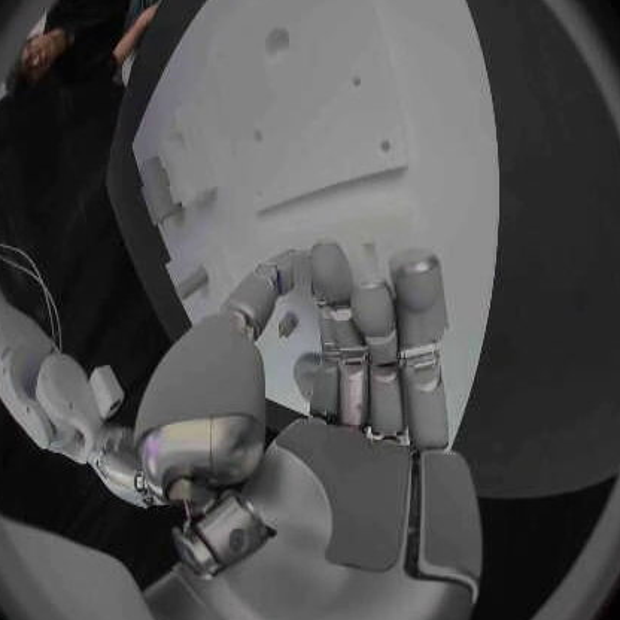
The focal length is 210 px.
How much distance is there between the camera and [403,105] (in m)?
0.082

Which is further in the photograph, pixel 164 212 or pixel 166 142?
pixel 164 212

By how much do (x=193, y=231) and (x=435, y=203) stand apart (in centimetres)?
22.7

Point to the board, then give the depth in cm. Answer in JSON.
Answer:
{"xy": [346, 97], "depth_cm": 8.6}

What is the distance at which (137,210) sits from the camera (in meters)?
0.243

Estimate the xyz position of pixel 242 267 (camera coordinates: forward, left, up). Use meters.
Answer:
(0.186, 0.065, 0.032)

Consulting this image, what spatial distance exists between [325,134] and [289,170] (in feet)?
0.100

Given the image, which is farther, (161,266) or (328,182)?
(161,266)

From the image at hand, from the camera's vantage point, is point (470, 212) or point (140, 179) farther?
point (140, 179)

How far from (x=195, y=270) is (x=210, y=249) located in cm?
4.0

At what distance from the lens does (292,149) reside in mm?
112

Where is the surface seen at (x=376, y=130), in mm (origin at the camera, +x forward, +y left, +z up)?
(90, -36, 77)

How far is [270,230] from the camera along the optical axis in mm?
155

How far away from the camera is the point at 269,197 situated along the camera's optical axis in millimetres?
134

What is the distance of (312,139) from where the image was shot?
10.5cm

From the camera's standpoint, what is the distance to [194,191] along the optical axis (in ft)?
0.477

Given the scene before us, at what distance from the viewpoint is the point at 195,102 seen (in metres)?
0.121

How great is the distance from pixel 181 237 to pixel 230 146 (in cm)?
12.9
